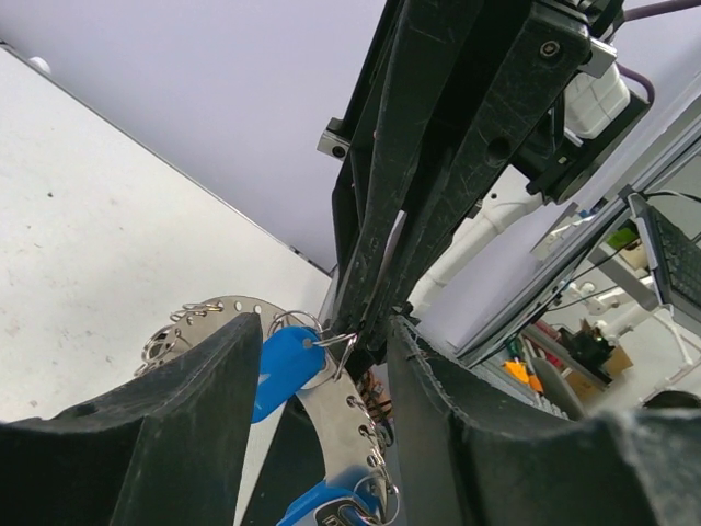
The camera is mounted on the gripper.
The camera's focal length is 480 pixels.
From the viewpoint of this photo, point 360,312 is 6.6 inches away.
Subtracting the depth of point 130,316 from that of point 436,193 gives -12.9 inches.
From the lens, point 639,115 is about 17.9 inches away.
